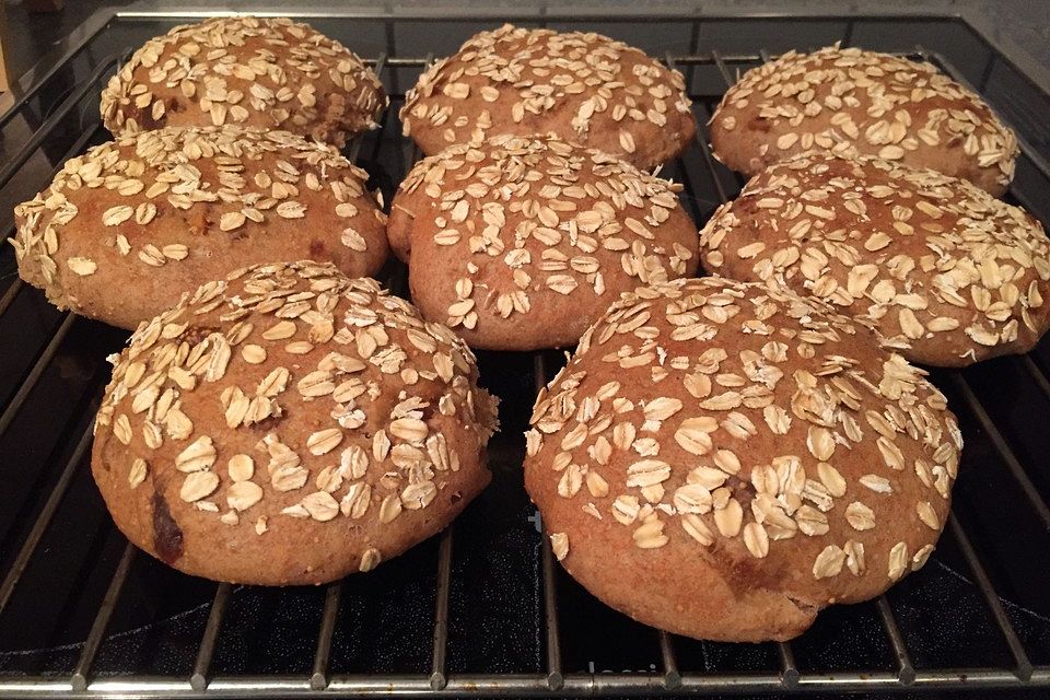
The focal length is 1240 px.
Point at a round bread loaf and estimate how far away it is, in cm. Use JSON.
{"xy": [738, 462], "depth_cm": 33.6}
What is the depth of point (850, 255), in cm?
42.0
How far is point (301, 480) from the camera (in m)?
0.340
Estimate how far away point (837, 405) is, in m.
0.348
